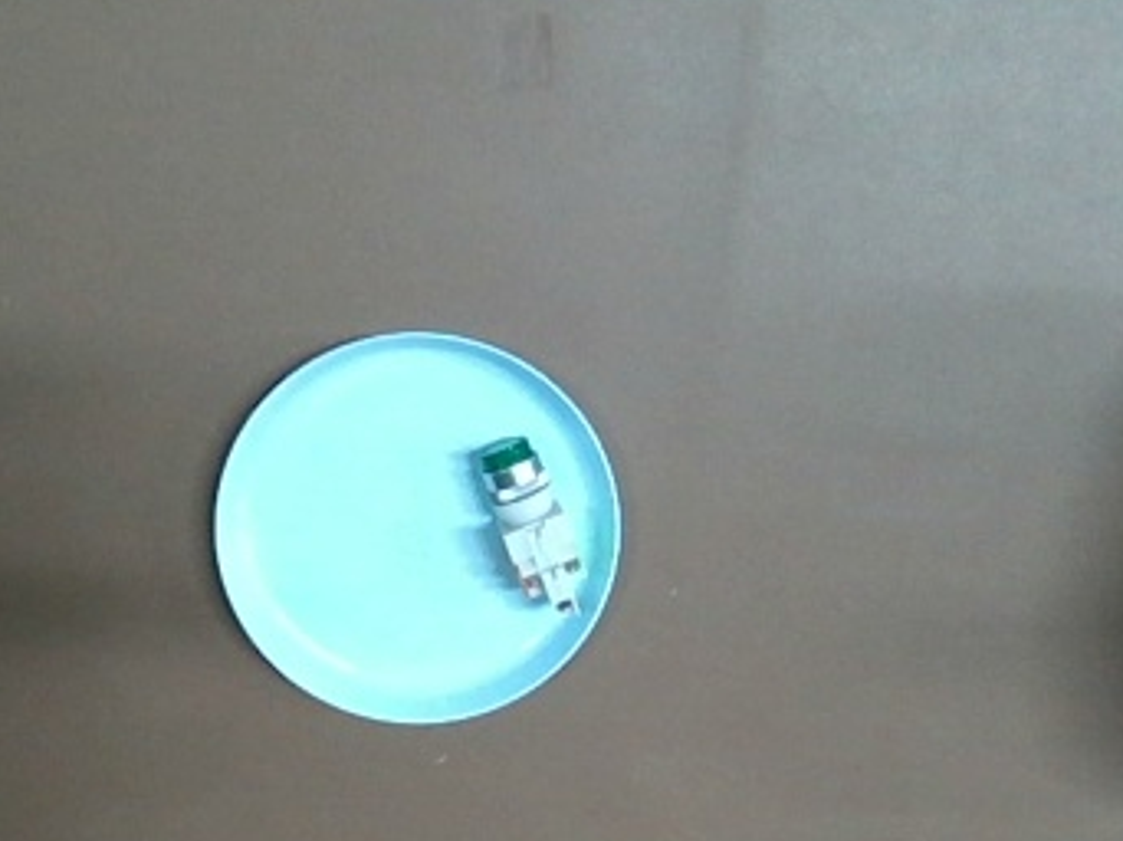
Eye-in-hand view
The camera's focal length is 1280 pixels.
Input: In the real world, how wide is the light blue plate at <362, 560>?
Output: Approximately 0.185 metres
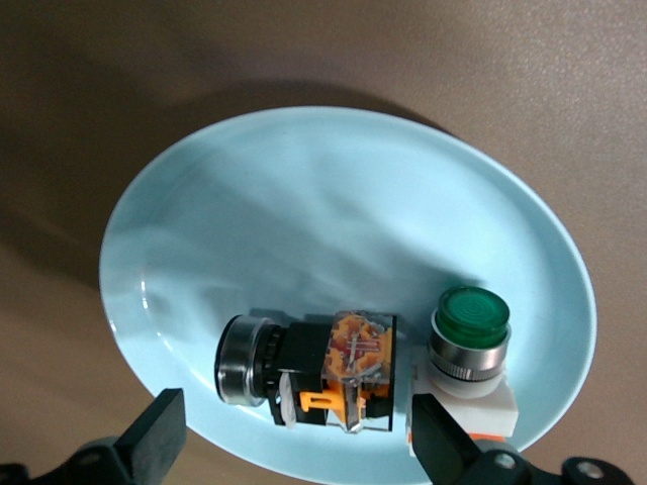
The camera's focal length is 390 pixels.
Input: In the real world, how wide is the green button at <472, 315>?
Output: Approximately 0.022 metres
